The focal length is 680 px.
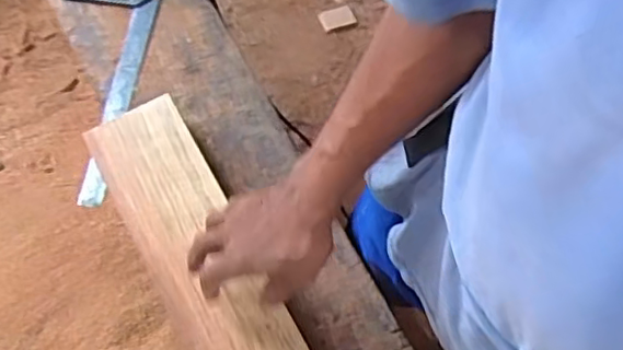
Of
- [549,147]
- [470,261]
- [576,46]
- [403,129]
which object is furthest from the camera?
[403,129]

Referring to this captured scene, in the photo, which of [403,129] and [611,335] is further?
[403,129]

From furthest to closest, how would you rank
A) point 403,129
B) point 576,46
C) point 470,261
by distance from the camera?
point 403,129, point 470,261, point 576,46

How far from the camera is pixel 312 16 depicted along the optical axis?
1.56 metres

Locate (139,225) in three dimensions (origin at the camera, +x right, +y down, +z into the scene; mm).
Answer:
(-185, 55, 725)

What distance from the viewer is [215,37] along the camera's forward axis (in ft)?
2.88

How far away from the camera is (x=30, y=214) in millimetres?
1017

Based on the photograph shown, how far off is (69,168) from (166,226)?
0.43 m

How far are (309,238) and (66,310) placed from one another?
451mm

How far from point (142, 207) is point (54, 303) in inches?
9.61

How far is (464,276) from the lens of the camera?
1.467 ft

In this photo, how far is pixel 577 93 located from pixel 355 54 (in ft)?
4.28

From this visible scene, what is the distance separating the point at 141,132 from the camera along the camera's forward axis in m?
0.77

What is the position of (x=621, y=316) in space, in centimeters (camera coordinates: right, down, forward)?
(13.7, 6.3, 29.9)

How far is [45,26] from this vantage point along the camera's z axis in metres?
1.41

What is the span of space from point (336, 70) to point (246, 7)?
0.25 m

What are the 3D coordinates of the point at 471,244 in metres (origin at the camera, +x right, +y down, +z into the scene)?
(0.097, 0.043, 0.413)

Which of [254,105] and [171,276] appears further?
[254,105]

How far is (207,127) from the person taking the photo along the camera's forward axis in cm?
82.3

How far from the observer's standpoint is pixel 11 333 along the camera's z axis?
856mm

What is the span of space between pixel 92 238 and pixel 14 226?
0.533ft

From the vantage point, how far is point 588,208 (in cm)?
27.8
